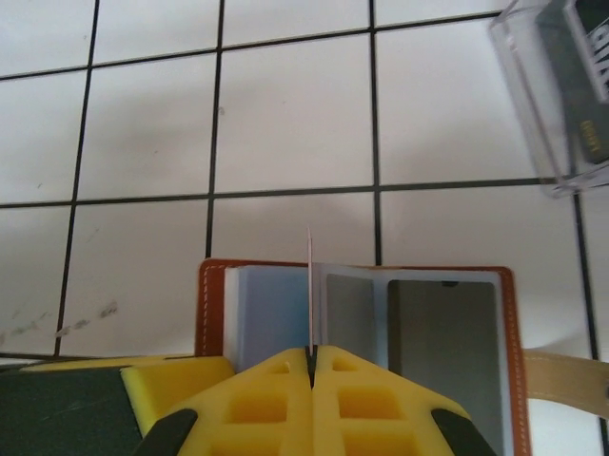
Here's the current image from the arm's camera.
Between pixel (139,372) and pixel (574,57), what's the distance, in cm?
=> about 23.4 centimetres
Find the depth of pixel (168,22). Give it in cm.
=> about 25.9 centimetres
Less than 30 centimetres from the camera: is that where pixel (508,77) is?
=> yep
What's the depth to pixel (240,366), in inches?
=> about 5.0 inches
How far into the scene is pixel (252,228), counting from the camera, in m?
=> about 0.221 metres
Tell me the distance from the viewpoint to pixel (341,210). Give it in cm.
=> about 21.2 centimetres
